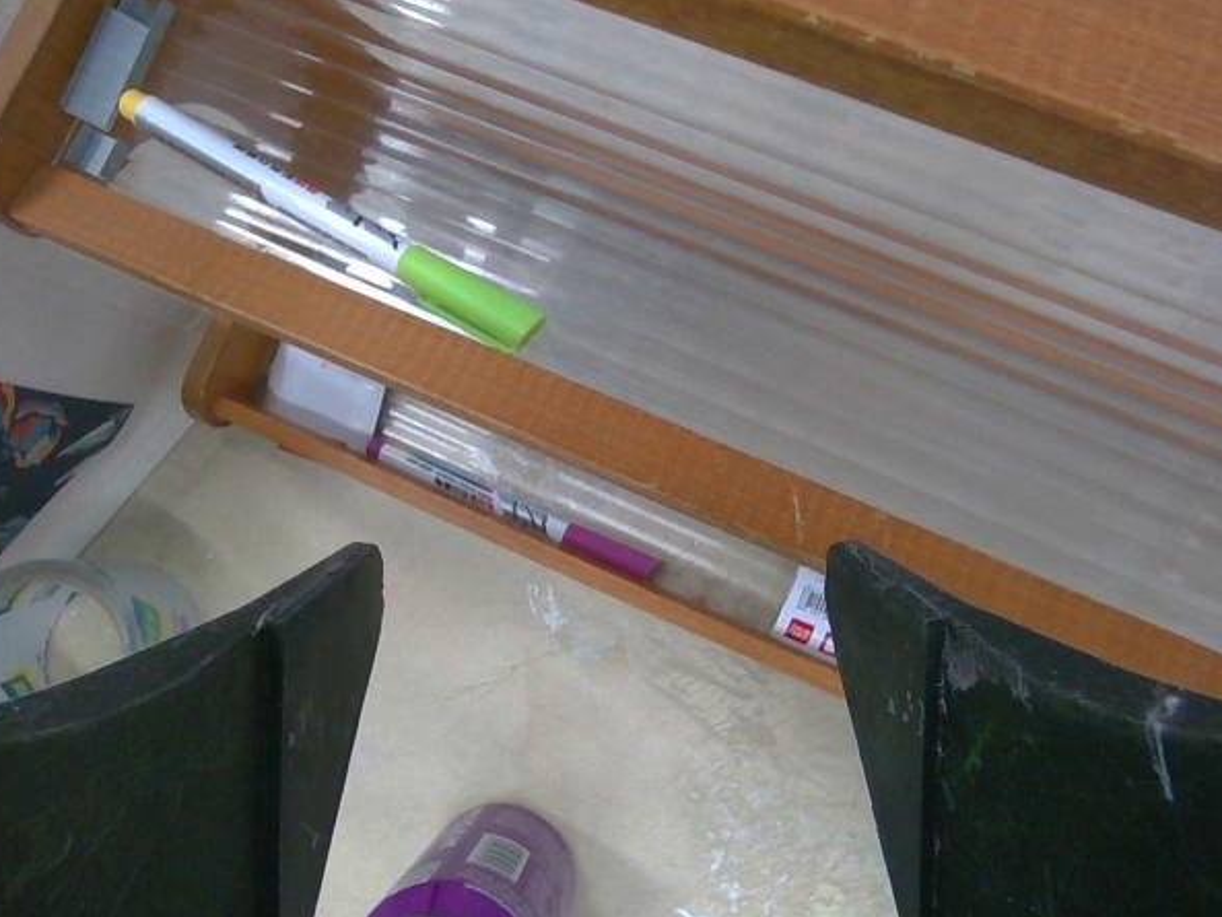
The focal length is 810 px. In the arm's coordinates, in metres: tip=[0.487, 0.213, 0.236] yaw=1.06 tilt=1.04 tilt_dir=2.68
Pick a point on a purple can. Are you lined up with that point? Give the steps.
Purple can: pixel (487, 891)
Spot straight below the gripper: (646, 575)
Error right in the picture ≈ -0.051 m
Error up in the picture ≈ -0.104 m
Picture right, in the arm's axes = (cos(yaw), sin(yaw)) = (cos(1.06), sin(1.06)) = (0.489, 0.872)
Picture up, in the arm's axes = (-sin(yaw), cos(yaw)) = (-0.872, 0.489)
Move = error right · picture right + error up · picture up = -0.051 · (0.489, 0.872) + (-0.104) · (-0.872, 0.489) = (0.066, -0.095) m
New position = tip + move = (0.487, 0.213) + (0.066, -0.095) = (0.553, 0.118) m
Length of the move = √(0.066² + (-0.095)²) = 0.116 m
Lined up (within 0.02 m)? 0.116 ≥ 0.02, so no
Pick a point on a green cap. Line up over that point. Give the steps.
Green cap: pixel (474, 303)
Spot straight below the gripper: (646, 575)
Error right in the picture ≈ -0.039 m
Error up in the picture ≈ 0.069 m
Picture right, in the arm's axes = (cos(yaw), sin(yaw)) = (cos(1.06), sin(1.06)) = (0.489, 0.872)
Picture up, in the arm's axes = (-sin(yaw), cos(yaw)) = (-0.872, 0.489)
Move = error right · picture right + error up · picture up = -0.039 · (0.489, 0.872) + 0.069 · (-0.872, 0.489) = (-0.079, 0.000) m
New position = tip + move = (0.487, 0.213) + (-0.079, 0.000) = (0.408, 0.213) m
Length of the move = √((-0.079)² + 0.000²) = 0.079 m
Lined up before the move (within 0.02 m)? 0.079 ≥ 0.02, so no
